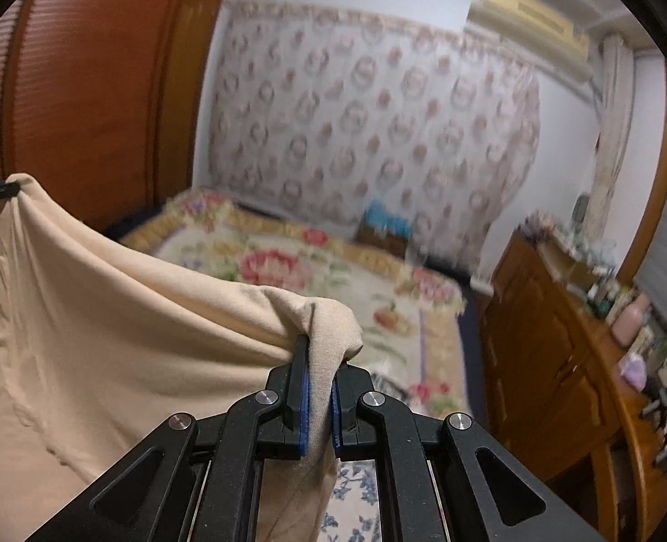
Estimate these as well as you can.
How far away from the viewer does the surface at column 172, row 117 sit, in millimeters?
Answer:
1503 millimeters, roughly.
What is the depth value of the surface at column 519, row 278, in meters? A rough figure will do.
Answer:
I'd estimate 1.48 meters.
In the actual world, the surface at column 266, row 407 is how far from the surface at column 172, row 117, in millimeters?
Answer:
Somewhere around 2114 millimeters.
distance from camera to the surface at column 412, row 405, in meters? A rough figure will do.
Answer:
The camera is 0.62 meters from the surface at column 412, row 405.
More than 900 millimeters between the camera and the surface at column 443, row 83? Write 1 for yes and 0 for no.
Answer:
1
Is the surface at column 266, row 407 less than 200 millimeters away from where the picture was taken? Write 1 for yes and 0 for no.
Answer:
1
